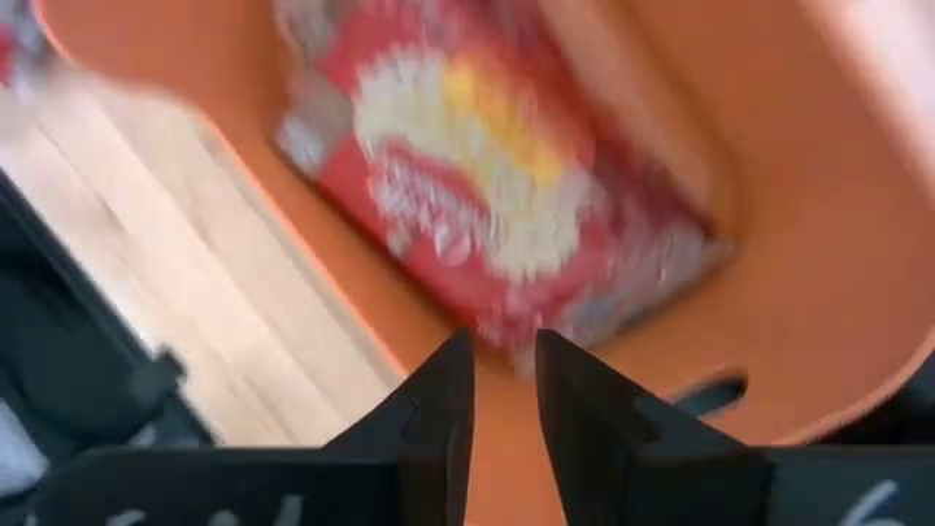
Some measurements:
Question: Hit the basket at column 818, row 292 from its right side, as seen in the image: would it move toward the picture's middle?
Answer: yes

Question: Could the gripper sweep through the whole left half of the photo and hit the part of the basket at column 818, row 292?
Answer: no

